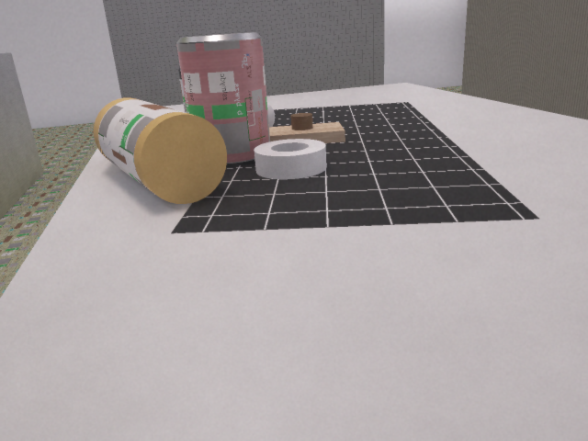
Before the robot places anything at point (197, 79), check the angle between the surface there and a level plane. 90 deg
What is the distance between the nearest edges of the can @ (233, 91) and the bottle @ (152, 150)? 0.013 meters
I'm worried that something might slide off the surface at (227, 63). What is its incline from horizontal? 90 deg
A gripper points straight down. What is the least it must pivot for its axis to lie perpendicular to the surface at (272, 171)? 90 deg
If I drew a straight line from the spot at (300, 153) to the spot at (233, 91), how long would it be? 0.082 meters
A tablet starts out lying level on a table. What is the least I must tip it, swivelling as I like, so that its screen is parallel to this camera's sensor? 68 deg
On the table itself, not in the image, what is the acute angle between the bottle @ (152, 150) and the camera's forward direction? 32 deg
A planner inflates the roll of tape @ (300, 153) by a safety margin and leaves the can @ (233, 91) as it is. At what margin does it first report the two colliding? 0.010 meters
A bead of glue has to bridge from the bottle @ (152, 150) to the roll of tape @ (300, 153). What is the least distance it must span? 0.039 meters
